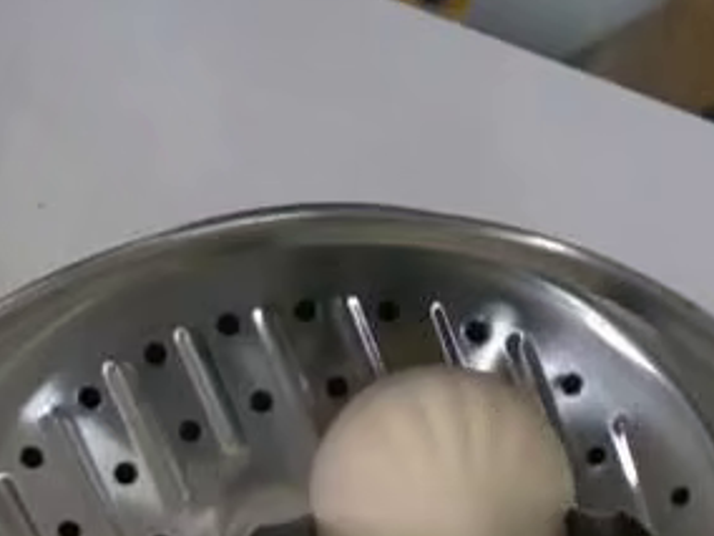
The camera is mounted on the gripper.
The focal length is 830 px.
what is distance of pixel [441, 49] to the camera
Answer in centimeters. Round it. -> 39
